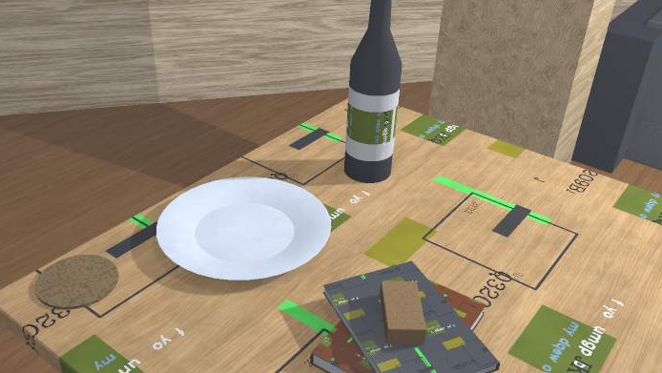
How far is the bottle at column 373, row 94 from me, looking through this camera, in inches?
37.3
How far is the box at column 402, row 312 from me, looking through this camera, in inches?
28.1
How far is the surface at column 300, row 258 from me, looking through this camera, in inches?
33.1
How far is the coaster at column 76, row 281 from me, looking through this camera, in inches?
31.6
How far is the surface at column 553, row 275 from me, looking through this camera, in inches?
33.8
How far is the surface at column 24, row 241 from me, looking through this camera, in inches?
89.8
the depth at the surface at column 320, row 300, in inches?
31.4
The surface at column 49, row 216 — depth, in inches?
95.1
